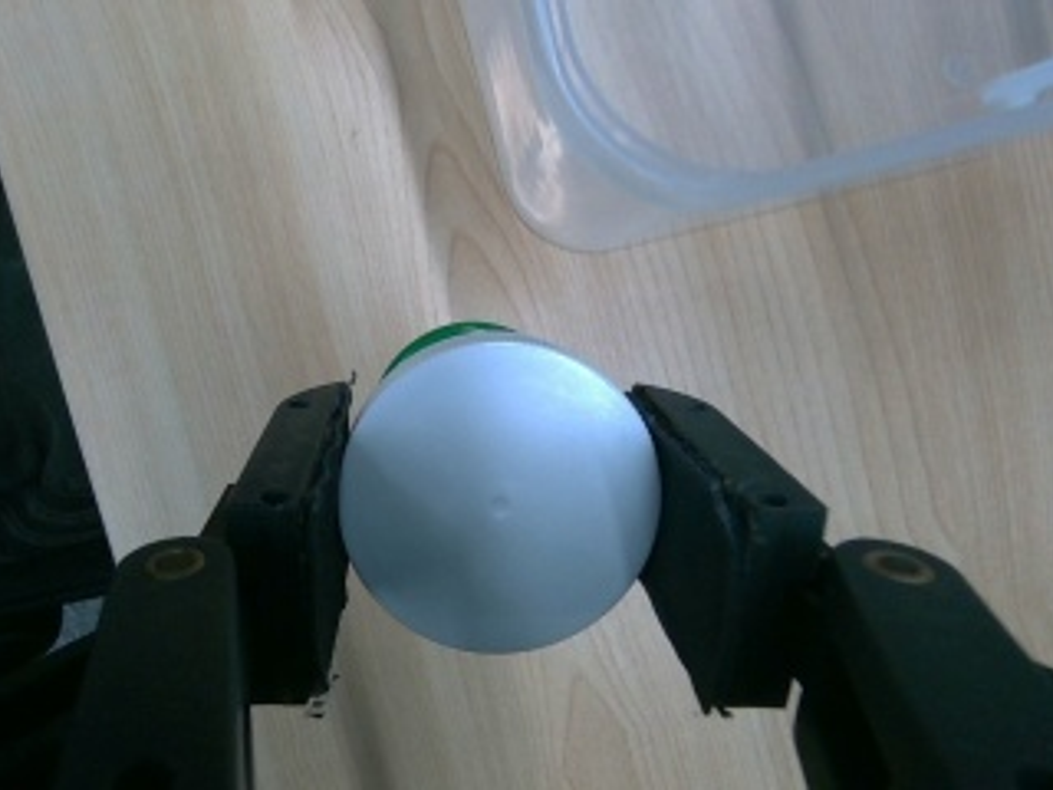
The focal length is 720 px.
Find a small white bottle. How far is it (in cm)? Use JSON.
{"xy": [495, 495], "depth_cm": 8.6}
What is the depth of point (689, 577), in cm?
8.1
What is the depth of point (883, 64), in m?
0.22
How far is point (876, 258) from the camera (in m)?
0.23
